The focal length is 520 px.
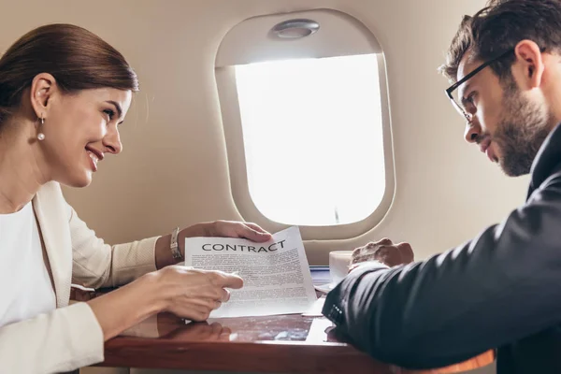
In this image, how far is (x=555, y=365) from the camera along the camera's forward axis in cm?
63

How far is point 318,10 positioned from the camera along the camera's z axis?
4.37ft

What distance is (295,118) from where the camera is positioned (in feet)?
5.03

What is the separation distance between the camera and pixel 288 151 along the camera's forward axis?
155 centimetres

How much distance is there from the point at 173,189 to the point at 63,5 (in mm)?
626

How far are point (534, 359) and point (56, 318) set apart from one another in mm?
673

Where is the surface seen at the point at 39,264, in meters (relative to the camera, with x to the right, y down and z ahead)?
(-0.47, 0.15, 1.01)

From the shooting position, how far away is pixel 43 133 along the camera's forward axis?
0.97 metres

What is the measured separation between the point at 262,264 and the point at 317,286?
0.17 meters

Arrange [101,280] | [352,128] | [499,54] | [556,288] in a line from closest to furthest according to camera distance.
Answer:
[556,288] → [499,54] → [101,280] → [352,128]

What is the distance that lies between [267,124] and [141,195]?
44 centimetres

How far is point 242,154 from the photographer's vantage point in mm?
1483

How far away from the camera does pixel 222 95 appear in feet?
4.76

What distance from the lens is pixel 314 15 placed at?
52.5 inches

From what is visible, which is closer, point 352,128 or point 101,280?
point 101,280

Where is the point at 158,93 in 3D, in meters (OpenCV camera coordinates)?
(-0.35, -0.27, 1.49)

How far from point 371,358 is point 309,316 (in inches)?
7.9

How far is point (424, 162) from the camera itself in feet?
4.47

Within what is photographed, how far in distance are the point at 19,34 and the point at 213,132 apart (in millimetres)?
677

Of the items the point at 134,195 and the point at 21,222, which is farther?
the point at 134,195

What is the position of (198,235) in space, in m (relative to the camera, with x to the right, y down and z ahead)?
(-0.20, 0.12, 1.25)

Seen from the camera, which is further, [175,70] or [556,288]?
[175,70]

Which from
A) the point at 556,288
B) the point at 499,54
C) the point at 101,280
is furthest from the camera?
the point at 101,280
